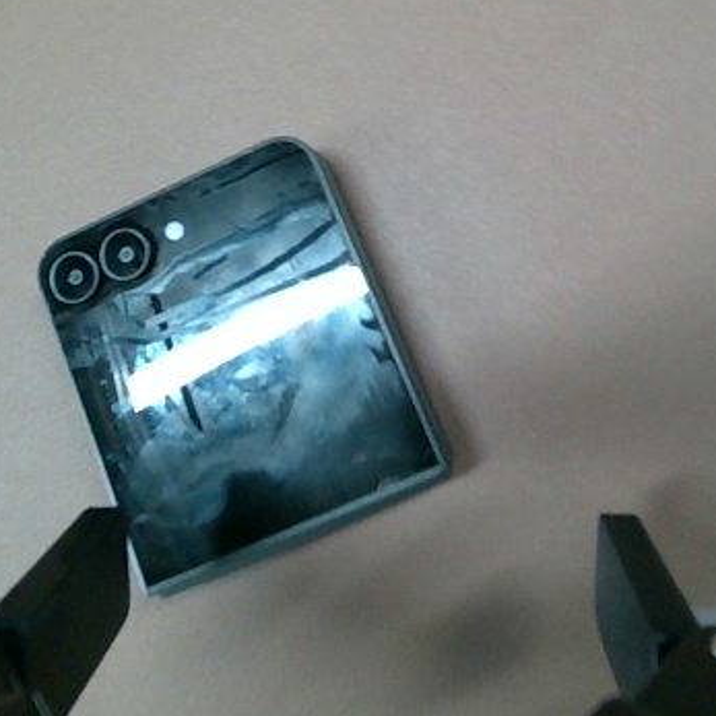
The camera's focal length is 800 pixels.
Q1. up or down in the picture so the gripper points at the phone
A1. To line up on the phone, the camera view shows the gripper should go up.

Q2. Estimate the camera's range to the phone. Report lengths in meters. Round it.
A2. The phone lies at roughly 0.17m from the camera.

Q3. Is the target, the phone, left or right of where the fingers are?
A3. Horizontally, the phone is offset from the gripper to the left.

